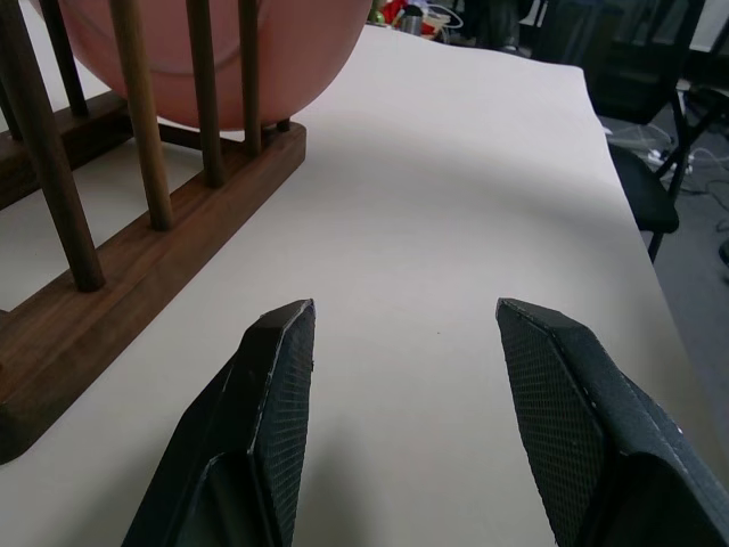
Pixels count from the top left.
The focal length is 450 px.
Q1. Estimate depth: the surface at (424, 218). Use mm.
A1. 235

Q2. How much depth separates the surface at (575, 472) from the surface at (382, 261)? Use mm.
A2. 135

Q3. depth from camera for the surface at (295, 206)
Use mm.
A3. 228

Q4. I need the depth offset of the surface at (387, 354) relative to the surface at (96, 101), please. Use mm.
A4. -90

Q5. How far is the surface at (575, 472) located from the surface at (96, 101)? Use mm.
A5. 288

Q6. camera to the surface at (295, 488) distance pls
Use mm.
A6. 78

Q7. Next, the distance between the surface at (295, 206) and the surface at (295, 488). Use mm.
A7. 168

